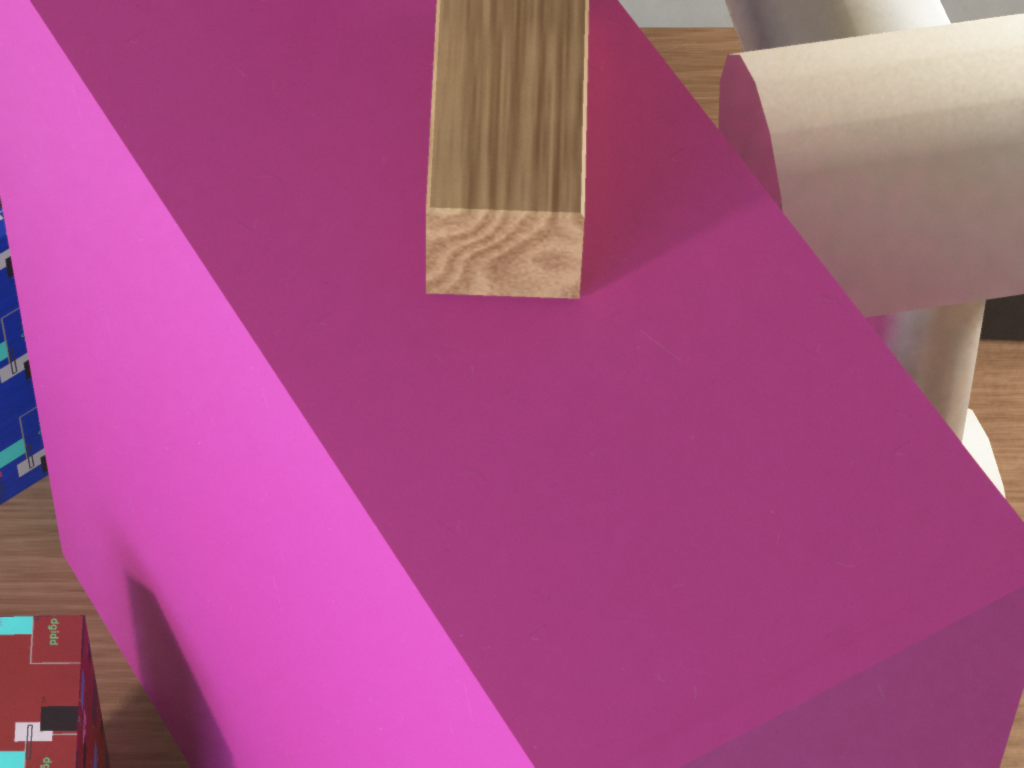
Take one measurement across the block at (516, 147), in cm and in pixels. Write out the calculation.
Real size ≈ 5.3 cm
Edge pixels: (429, 146), (585, 149)
Size in pixels = √((585 - 429)² + (149 - 146)²) = 156 px
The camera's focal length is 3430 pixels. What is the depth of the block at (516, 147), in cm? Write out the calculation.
Distance from the camera = focal length · real size / size in pixels = 3430 · 5.3 / 156 = 116.5 cm
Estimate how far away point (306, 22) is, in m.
1.253
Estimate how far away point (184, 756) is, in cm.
164.8
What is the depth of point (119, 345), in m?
1.376
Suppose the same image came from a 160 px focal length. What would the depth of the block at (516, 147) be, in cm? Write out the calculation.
Distance from the camera = focal length · real size / size in pixels = 160 · 5.3 / 156 = 5.4 cm
